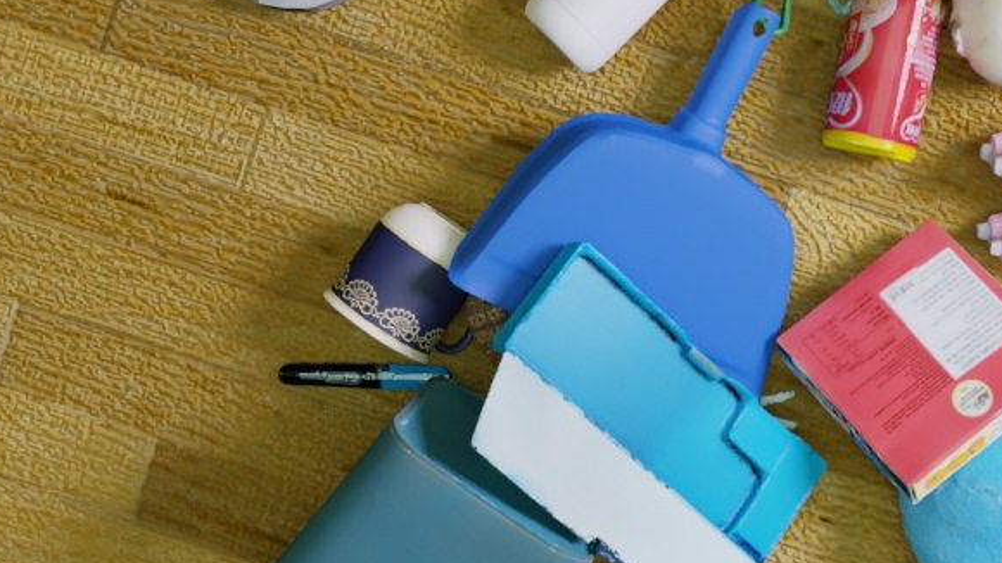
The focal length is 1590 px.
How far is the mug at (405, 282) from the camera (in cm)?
110.3
